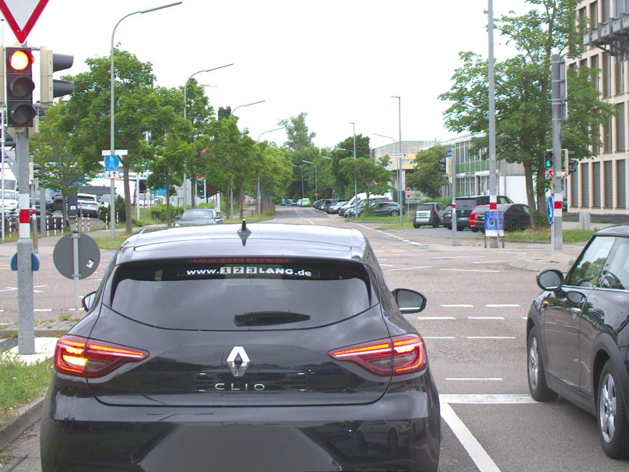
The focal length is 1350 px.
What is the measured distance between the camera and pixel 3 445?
26.9 ft

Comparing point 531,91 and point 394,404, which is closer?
point 394,404

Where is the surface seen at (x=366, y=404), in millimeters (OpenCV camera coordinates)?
(207, 665, 5373)

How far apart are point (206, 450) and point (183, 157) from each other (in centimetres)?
6258

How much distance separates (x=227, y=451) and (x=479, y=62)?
2205 inches

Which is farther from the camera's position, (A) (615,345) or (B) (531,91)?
(B) (531,91)

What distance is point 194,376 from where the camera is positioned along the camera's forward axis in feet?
17.5

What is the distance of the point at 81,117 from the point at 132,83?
10.3 feet

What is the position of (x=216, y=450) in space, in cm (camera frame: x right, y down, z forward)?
(-39, 85, 537)

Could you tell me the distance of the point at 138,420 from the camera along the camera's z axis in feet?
18.0

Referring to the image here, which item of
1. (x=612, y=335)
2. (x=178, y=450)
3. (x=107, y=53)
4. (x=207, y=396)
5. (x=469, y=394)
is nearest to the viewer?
(x=178, y=450)

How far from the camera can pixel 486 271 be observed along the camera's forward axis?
28.6 m

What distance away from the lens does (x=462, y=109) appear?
59639mm

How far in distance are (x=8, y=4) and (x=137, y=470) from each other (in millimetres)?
9238

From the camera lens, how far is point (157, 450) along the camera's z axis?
5.29 meters

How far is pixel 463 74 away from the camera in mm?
56986

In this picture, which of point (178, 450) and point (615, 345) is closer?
point (178, 450)

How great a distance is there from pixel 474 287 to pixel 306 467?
1902cm

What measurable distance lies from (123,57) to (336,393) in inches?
2079

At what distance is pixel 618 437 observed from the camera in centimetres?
812

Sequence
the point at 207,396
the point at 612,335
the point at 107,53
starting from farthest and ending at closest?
the point at 107,53 → the point at 612,335 → the point at 207,396

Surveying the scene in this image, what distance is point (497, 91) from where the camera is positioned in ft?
189

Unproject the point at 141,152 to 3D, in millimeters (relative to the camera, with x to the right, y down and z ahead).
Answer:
(-7601, -3648, 59087)
